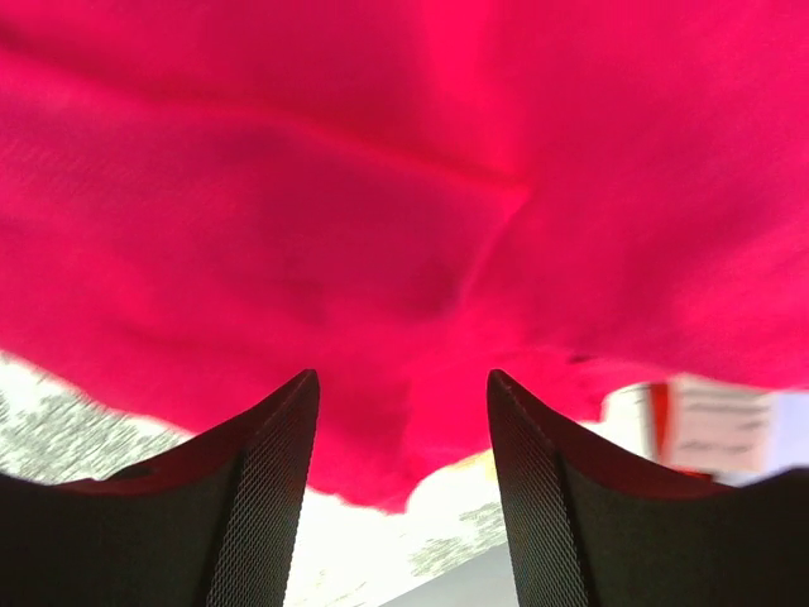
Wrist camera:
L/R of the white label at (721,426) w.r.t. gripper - right
